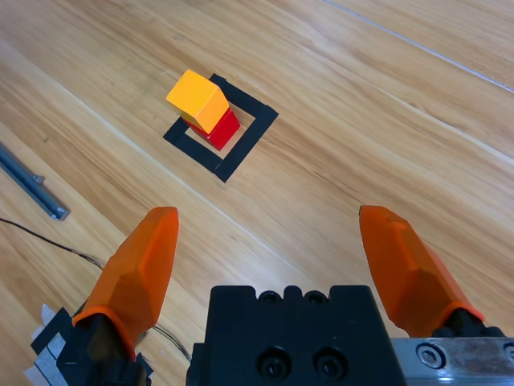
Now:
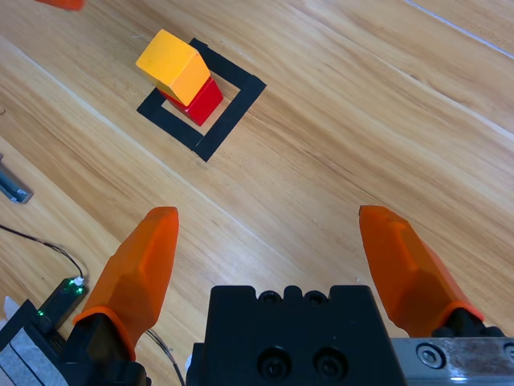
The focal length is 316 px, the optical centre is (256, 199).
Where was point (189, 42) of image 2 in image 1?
[210, 77]
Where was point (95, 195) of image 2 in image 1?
[125, 213]
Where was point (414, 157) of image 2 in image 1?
[414, 177]
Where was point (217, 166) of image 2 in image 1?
[235, 186]
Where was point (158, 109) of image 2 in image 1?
[182, 136]
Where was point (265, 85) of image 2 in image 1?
[277, 114]
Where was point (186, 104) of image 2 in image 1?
[208, 131]
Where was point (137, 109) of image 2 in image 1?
[163, 136]
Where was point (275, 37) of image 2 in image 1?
[287, 72]
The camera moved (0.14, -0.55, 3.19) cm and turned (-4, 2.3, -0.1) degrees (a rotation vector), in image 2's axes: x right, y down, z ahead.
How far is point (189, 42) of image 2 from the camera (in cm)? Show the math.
In image 1: (210, 77)
Lens distortion: small
With the camera's turn undone = (210, 77) rotated by (4, -2.3, 0.1) degrees = (196, 50)
Shift in y = 50 - 42 = 8 px, too small to triangulate
Depth by eye ≈ 34.7 cm
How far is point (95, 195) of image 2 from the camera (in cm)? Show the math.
In image 1: (125, 213)
Lens distortion: small
With the camera's turn undone = (125, 213) rotated by (4, -2.3, 0.1) degrees = (110, 191)
Shift in x = 110 - 95 = 15 px
Pixels from centre = 110 - 256 = -146 px
Depth = (focal length * move right - pixels from centre * move ahead) / shift = (316 * 0.14 - (-146) * 3.19) / 15 = (44.24 - (-465.74)) / 15 = 509.98 / 15 = 34.0 cm
